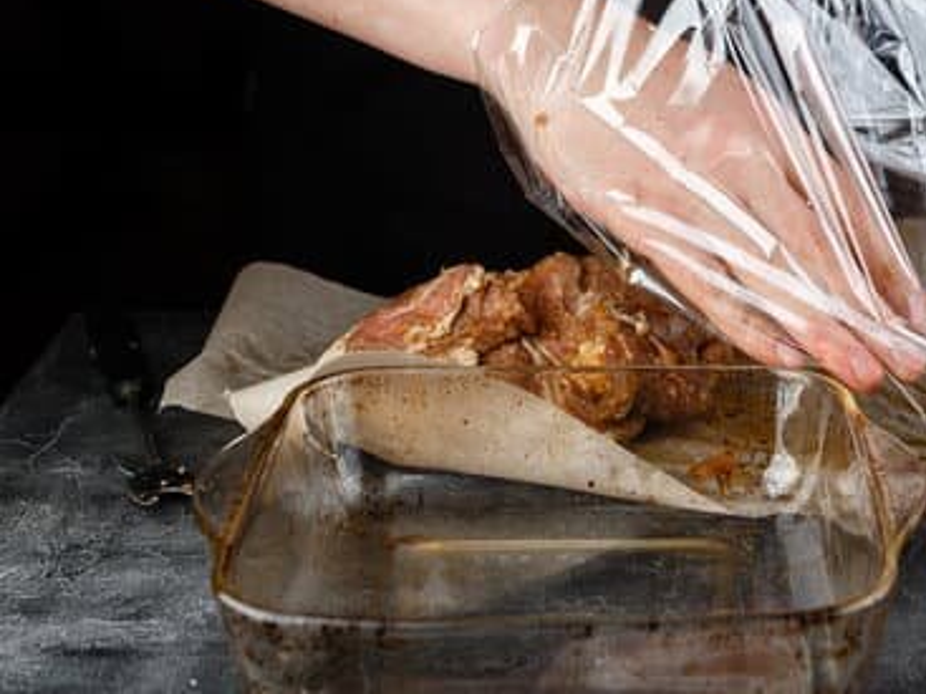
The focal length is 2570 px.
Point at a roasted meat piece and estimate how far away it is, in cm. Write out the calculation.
Pixel: (556, 336)
Opposite edges: (369, 316), (732, 362)
Apparent span = √((732 - 369)² + (362 - 316)²) = 366 px
Real span ≈ 15.7 cm
Distance = focal length × real span / apparent span = 2570 × 15.7 / 366 = 110.2 cm
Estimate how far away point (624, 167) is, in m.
0.999
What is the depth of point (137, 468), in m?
1.069
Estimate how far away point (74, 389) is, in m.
1.158
